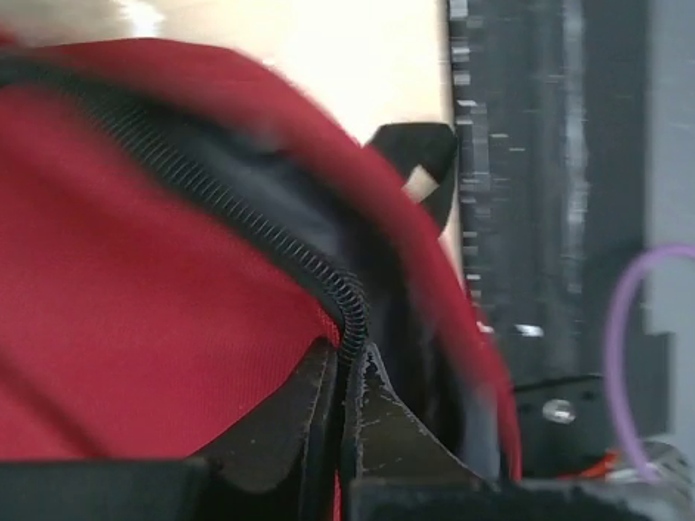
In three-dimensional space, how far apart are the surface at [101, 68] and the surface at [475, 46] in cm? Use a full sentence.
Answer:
The direct distance between the surface at [101, 68] and the surface at [475, 46] works out to 17.4 cm.
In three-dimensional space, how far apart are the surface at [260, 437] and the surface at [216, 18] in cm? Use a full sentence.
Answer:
The direct distance between the surface at [260, 437] and the surface at [216, 18] works out to 22.6 cm.
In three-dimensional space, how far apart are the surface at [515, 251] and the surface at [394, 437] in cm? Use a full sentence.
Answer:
The direct distance between the surface at [515, 251] and the surface at [394, 437] works out to 23.9 cm.
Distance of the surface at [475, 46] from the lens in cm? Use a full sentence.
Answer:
The camera is separated from the surface at [475, 46] by 28.5 cm.
